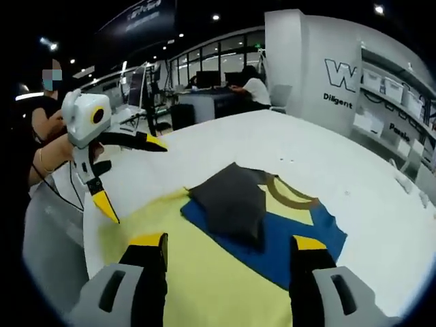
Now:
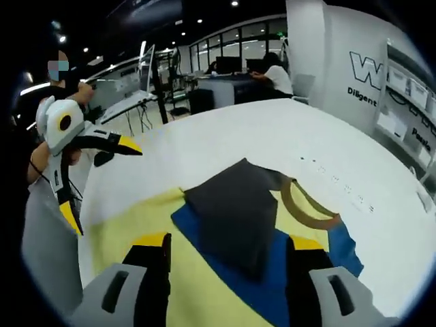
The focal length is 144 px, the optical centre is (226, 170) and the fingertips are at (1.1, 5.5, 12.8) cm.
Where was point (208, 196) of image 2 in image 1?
[209, 192]
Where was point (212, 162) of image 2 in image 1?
[206, 166]
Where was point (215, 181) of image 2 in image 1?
[212, 181]
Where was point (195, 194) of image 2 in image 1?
[198, 191]
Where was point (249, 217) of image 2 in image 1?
[244, 205]
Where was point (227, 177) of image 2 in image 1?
[222, 177]
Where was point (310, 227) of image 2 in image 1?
[294, 209]
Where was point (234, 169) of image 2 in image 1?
[226, 171]
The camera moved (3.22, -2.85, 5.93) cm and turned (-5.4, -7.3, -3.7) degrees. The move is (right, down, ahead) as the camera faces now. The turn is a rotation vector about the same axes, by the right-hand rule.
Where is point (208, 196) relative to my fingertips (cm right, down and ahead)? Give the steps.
Same point in image 1: (209, 192)
Lens distortion: small
Corrected for the turn = (209, 192) rotated by (5.4, 7.3, 3.7) degrees = (227, 178)
Parallax in x = 227 - 208 = 19 px
Pixels from centre = 227 - 226 = 1 px
Depth = (focal length * move right - pixels from centre * move ahead) / parallax = (144 * 3.22 - 1 * 5.93) / 19 = (463.68 - 5.93) / 19 = 457.75 / 19 = 24.1 cm
Right of the camera = (x - centre x) * depth / focal length = (208 - 226) * 24.1 / 144 = -3.0 cm
Down from the camera = (y - centre y) * depth / focal length = (196 - 170) * 24.1 / 144 = 4.4 cm
Offset = (right, down, depth) - fingertips = (-3.0, 4.4, 24.1) - (1.1, 5.5, 12.8) = (-4.1, -1.1, 11.3) cm
Is that point where the fingertips would close? no
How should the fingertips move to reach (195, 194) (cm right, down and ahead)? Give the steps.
Same point in image 1: (198, 191)
Lens distortion: small
Corrected for the turn = (198, 191) rotated by (5.4, 7.3, 3.7) degrees = (216, 176)
Parallax in x = 216 - 195 = 21 px
Pixels from centre = 216 - 226 = -10 px
Depth = (focal length * move right - pixels from centre * move ahead) / parallax = (144 * 3.22 - (-10) * 5.93) / 21 = (463.68 - (-59.3)) / 21 = 522.98 / 21 = 24.9 cm
Right of the camera = (x - centre x) * depth / focal length = (195 - 226) * 24.9 / 144 = -5.4 cm
Down from the camera = (y - centre y) * depth / focal length = (194 - 170) * 24.9 / 144 = 4.1 cm
Offset = (right, down, depth) - fingertips = (-5.4, 4.1, 24.9) - (1.1, 5.5, 12.8) = (-6.5, -1.4, 12.1) cm
Is that point where the fingertips would close? no
